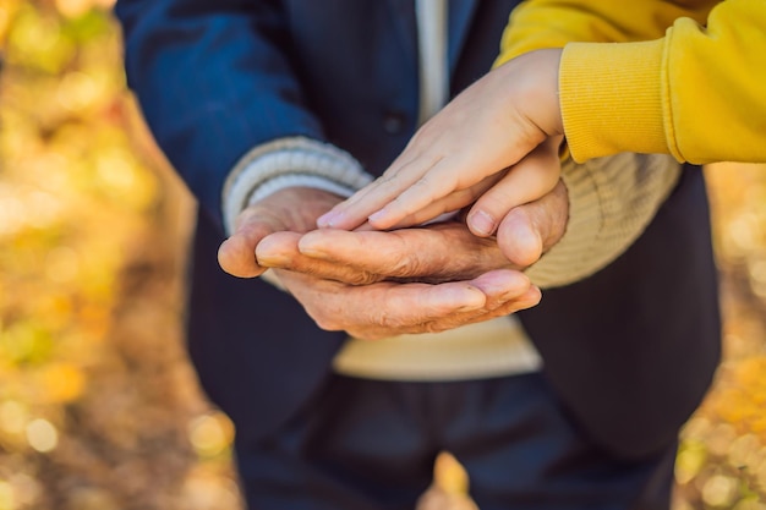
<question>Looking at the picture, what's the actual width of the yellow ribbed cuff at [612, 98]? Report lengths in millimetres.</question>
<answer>~63 millimetres.</answer>
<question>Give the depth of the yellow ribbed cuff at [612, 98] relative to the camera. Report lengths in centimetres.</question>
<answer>~75.0 centimetres.</answer>
